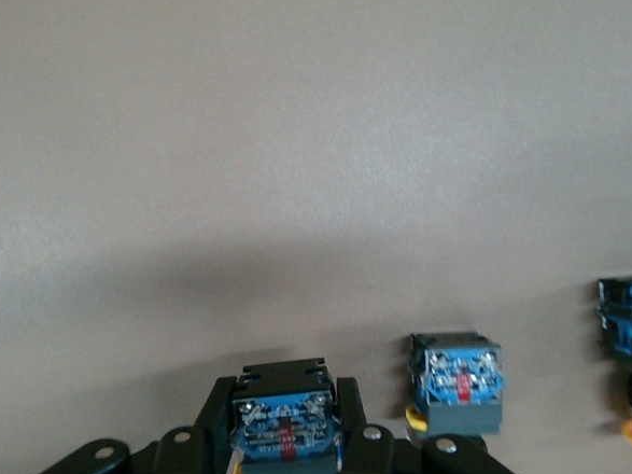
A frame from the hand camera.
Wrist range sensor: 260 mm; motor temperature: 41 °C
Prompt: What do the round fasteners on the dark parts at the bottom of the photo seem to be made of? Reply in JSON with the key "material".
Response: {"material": "metal"}

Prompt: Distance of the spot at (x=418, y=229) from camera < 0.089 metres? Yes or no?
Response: no

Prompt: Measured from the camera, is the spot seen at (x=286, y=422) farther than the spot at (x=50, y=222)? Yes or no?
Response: no

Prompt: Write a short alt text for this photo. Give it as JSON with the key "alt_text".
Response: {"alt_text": "Black gripper parts and small box-shaped objects with blue and red detail along the bottom and right of a plain grey surface"}

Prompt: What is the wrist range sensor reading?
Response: The wrist range sensor reads 260 mm.

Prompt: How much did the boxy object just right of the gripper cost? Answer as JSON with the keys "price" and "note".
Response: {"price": null, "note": "The photo can't show what it cost."}

